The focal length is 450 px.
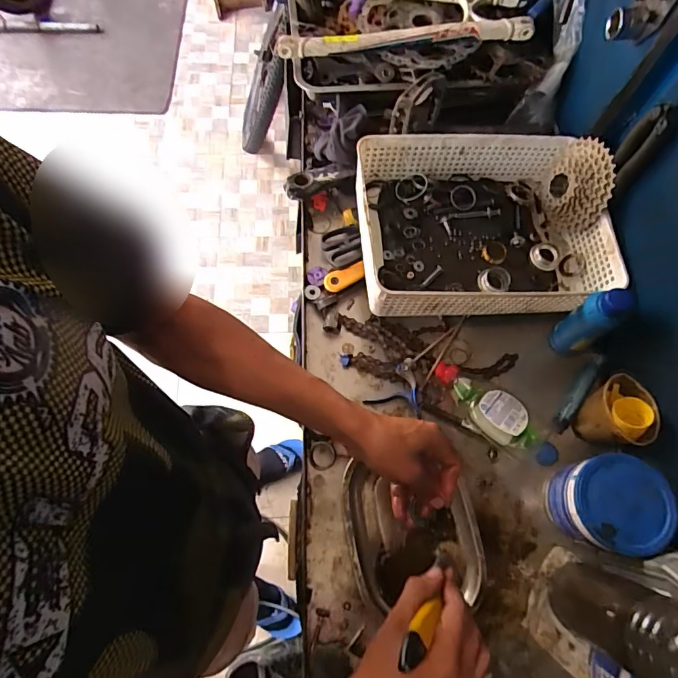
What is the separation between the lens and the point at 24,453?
226 mm

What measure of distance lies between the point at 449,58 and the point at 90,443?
71.0 centimetres

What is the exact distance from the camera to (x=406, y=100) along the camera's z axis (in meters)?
0.590

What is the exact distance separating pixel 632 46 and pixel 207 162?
155.5 centimetres

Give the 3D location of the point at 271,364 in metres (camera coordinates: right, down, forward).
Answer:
(-0.069, 0.027, 0.457)

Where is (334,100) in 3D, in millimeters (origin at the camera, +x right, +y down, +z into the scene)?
(-8, -378, 708)

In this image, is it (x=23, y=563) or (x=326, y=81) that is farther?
(x=326, y=81)

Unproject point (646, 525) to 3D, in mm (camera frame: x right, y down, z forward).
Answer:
(325, 198, 473)

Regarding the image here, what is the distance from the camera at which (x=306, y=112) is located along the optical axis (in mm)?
785

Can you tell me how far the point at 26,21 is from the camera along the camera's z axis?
186.2cm

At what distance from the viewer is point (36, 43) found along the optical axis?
6.063ft

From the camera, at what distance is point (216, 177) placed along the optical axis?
5.752 ft

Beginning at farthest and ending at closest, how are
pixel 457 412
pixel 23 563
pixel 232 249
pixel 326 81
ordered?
pixel 232 249
pixel 326 81
pixel 457 412
pixel 23 563

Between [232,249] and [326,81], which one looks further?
[232,249]

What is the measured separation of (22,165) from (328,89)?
512 millimetres

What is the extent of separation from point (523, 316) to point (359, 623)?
0.458 meters

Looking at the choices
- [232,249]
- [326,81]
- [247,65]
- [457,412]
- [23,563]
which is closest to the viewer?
[23,563]

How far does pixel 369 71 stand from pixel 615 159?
1.249ft

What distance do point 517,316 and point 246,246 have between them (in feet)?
3.956

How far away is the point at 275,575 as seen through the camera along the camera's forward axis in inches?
49.75

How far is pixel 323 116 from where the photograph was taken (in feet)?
2.569

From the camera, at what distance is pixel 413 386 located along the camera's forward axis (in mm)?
602

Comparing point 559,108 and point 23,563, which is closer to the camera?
point 23,563
